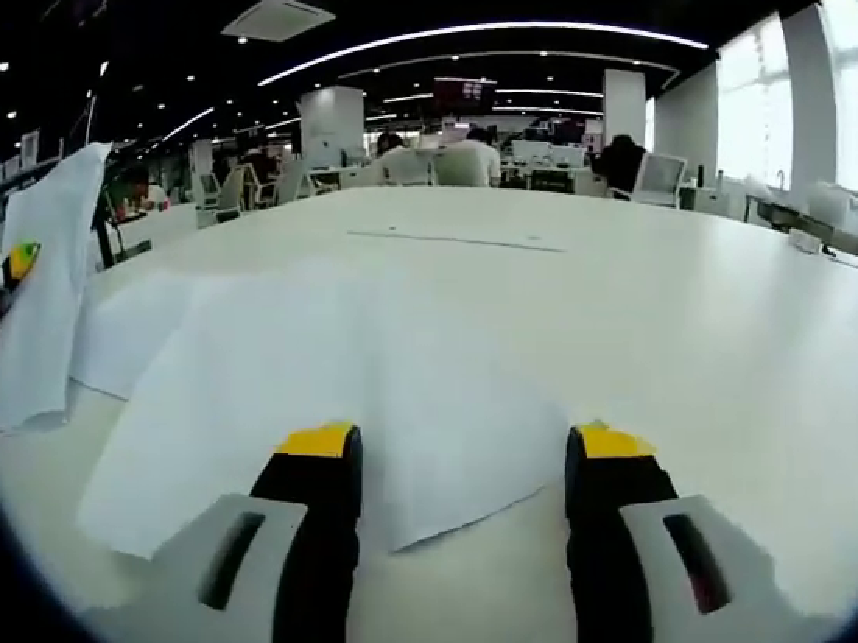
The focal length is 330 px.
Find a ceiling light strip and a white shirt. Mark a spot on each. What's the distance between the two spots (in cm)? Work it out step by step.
Ceiling light strip: at (488, 25), depth ≈ 307.2 cm
White shirt: at (467, 162), depth ≈ 220.0 cm
Difference across the image ≈ 229.7 cm
Depth difference = 307.2 - 220.0 = 87.2 cm
Total distance = √(difference across the image² + depth difference²) = √(229.7² + 87.2²) = 245.7 cm
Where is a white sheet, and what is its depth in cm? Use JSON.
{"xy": [318, 344], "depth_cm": 18.2}
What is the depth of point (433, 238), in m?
0.401
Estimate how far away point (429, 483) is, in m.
0.100
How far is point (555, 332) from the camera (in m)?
0.198
